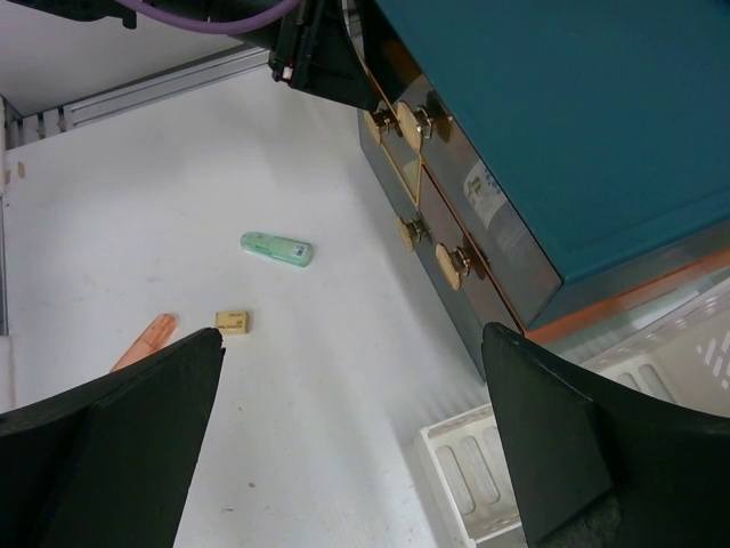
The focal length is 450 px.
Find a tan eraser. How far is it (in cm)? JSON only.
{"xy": [232, 322], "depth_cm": 46.6}
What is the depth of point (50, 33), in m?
0.64
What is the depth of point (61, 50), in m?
0.67
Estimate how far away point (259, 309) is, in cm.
48.2
